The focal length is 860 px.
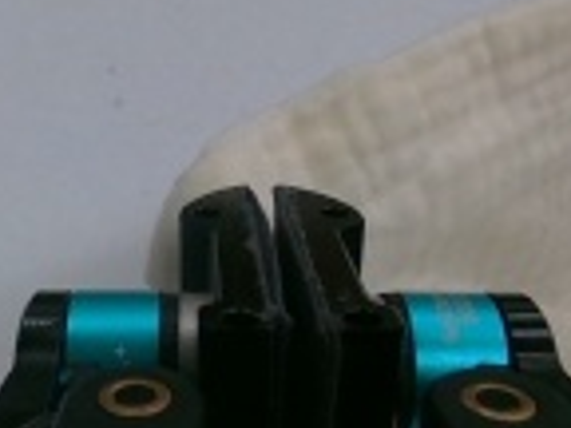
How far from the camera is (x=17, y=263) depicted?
172 millimetres

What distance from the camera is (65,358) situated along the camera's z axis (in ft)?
0.269

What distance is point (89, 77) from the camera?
21.6 centimetres

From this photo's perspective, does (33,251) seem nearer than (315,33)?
Yes

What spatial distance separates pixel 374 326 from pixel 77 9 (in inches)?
7.07

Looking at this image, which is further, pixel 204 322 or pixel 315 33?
pixel 315 33

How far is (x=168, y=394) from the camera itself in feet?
0.232

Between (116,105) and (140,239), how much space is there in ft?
0.142

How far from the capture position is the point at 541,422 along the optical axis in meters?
0.071

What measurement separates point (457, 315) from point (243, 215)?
27mm

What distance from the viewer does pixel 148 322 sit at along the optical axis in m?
0.083

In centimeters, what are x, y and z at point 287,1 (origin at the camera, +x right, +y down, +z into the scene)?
(0.0, -6.5, 26.4)

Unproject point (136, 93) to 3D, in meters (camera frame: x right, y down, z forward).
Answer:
(-0.038, -0.031, 0.217)

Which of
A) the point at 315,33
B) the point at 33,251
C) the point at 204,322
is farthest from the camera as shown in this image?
the point at 315,33

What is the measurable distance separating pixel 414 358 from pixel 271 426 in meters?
0.015

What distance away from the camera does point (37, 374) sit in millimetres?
79

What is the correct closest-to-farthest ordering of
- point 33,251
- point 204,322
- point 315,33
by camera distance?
point 204,322 → point 33,251 → point 315,33

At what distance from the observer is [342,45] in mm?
257

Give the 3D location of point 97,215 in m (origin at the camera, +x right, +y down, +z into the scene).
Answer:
(-0.042, 0.000, 0.187)

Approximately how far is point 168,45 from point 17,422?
0.172m

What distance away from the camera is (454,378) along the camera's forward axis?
0.076 metres

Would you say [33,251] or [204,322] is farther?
[33,251]
